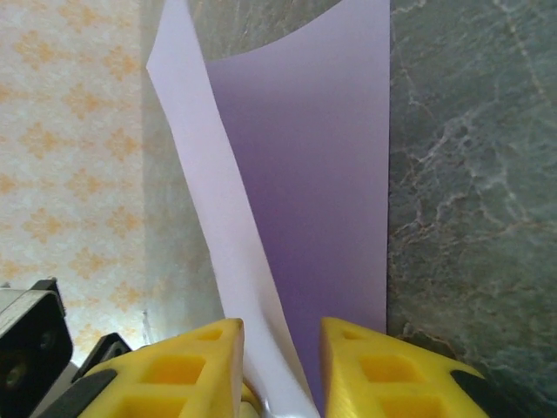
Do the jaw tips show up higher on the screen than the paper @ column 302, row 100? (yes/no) No
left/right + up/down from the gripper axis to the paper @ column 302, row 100 Right 7mm, then up 54mm
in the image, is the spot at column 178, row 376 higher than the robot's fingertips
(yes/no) No
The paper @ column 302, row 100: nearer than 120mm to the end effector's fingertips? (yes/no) Yes
